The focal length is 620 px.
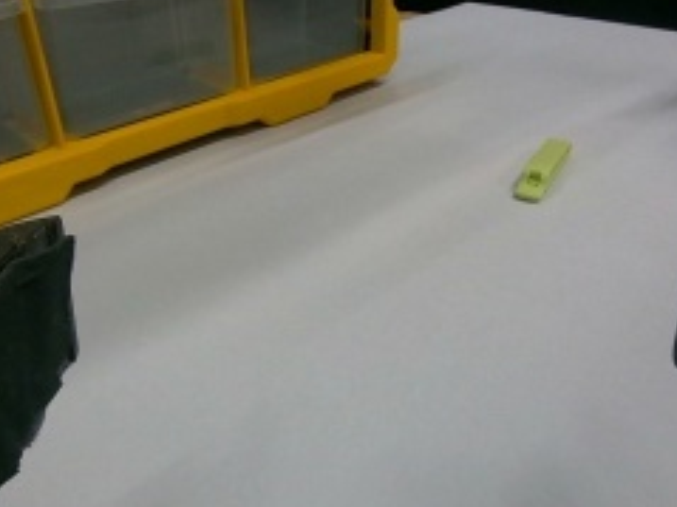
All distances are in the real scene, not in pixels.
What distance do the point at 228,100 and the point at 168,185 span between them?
0.074 metres

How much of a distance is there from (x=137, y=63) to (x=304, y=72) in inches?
4.94

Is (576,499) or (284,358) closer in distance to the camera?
(576,499)

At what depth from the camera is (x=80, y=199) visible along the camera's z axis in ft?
1.033

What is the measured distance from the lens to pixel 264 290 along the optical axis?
9.78 inches

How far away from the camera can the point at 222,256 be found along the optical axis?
268 millimetres

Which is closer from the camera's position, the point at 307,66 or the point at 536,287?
the point at 536,287

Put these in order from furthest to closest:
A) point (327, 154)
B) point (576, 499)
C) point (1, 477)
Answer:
point (327, 154) → point (576, 499) → point (1, 477)

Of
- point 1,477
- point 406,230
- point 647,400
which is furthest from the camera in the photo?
point 406,230

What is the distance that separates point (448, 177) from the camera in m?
0.331

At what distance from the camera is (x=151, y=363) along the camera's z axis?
21.2cm

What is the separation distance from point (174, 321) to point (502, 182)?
0.185 meters

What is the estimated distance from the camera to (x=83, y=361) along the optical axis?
0.699 ft

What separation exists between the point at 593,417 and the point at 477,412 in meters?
0.035

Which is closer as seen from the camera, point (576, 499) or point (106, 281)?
point (576, 499)

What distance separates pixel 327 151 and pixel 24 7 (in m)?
0.173

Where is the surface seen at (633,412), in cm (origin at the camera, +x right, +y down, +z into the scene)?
(9.0, 4.9, 19.5)

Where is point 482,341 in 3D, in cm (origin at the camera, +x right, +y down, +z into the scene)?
(5.1, 3.1, 22.2)

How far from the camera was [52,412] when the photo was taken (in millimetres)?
194

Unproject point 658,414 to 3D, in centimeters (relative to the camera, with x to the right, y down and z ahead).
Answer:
(9.8, 4.9, 19.4)

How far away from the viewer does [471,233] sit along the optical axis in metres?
0.283

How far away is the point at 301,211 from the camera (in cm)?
30.1

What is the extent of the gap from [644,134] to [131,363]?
32.4 centimetres
